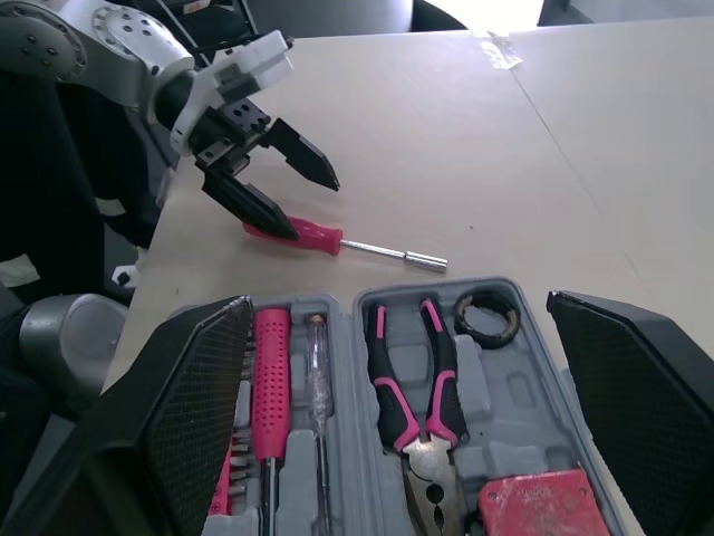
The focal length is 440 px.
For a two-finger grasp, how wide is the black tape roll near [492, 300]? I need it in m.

About 0.044 m across.

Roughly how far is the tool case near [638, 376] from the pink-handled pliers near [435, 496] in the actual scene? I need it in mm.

Roughly 184 mm.

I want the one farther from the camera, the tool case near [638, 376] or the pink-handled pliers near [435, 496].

the pink-handled pliers

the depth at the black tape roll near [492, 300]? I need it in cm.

About 30.6 cm.

